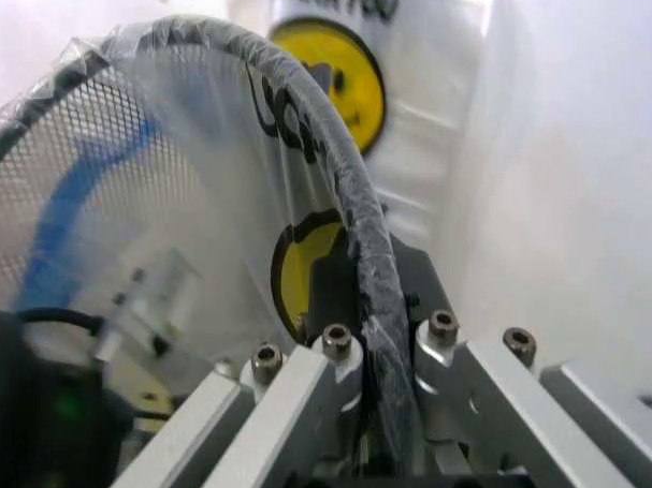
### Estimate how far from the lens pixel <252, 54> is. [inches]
About 5.1in.

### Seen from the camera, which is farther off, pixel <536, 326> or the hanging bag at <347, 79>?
Pixel <536, 326>.

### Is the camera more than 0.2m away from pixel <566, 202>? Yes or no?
Yes.

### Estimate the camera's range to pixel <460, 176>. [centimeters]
About 39.0cm.

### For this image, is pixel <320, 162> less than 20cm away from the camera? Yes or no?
Yes.

